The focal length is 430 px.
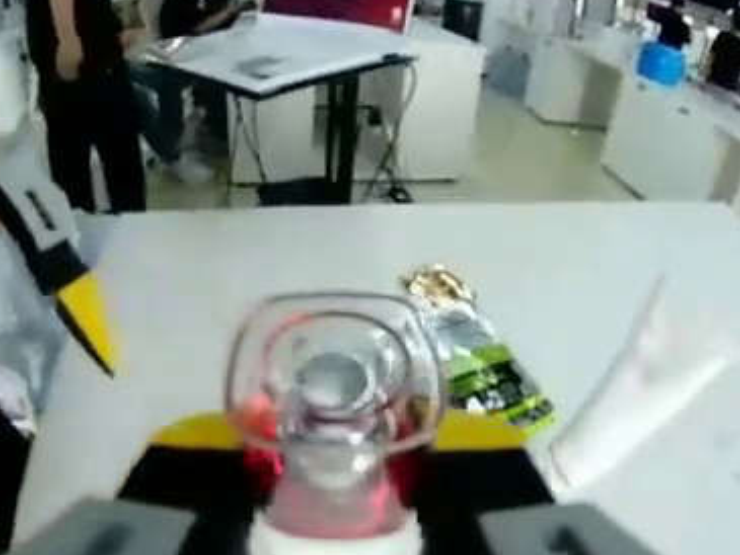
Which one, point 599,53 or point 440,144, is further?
point 599,53

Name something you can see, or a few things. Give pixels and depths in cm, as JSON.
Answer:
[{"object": "tube", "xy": [633, 387], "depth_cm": 19.4}, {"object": "sachet", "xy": [481, 363], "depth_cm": 36.8}]

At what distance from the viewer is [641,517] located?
24.8cm

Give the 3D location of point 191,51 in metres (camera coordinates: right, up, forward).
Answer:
(-0.258, 0.325, 0.515)

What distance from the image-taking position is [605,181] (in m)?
2.654

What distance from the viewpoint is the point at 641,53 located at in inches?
88.59

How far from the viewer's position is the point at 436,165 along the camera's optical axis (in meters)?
2.220

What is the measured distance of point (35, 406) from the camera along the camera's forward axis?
0.863 feet

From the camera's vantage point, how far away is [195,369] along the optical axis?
330 millimetres

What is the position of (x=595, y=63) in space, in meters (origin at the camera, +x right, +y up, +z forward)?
(2.111, 1.853, 3.127)

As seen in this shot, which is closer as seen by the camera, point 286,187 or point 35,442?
point 35,442

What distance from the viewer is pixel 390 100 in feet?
6.525

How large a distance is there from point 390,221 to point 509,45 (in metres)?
4.292

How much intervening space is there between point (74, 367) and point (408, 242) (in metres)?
0.386

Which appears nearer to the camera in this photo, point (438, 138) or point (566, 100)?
point (438, 138)

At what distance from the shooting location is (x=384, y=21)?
512mm

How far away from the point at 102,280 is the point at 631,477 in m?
0.539

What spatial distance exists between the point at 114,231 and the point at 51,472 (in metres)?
0.320
